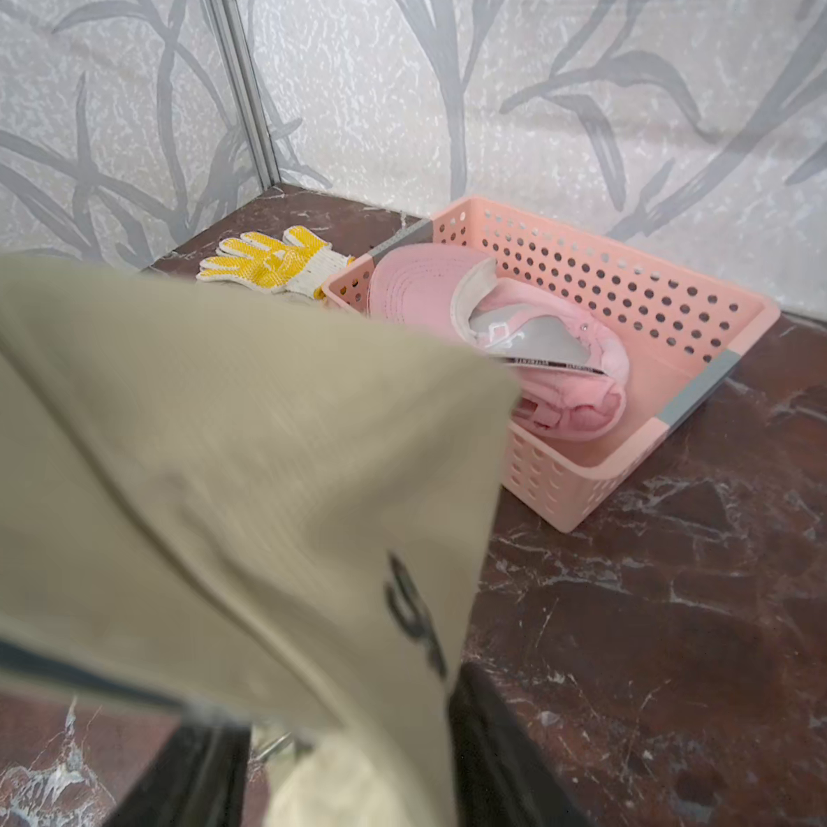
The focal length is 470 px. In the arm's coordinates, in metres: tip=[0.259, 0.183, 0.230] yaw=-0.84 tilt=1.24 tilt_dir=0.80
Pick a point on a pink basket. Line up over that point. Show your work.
Pink basket: pixel (689, 322)
Where the gripper would land: (425, 819)
Gap right in the picture ≈ 0.249 m
Gap up in the picture ≈ 0.290 m
Picture right, in the arm's axes = (cos(yaw), sin(yaw)) = (cos(-0.84), sin(-0.84)) = (0.667, -0.745)
Picture up, in the arm's axes = (-sin(yaw), cos(yaw)) = (0.745, 0.667)
Move = gap right × picture right + gap up × picture up = 0.249 × (0.667, -0.745) + 0.290 × (0.745, 0.667) = (0.382, 0.008) m
Target = tip + move = (0.259, 0.183) + (0.382, 0.008) = (0.641, 0.191) m
Length of the move = √(0.382² + 0.008²) = 0.382 m
Lined up before moving (within 0.02 m)? 0.382 ≥ 0.02, so no
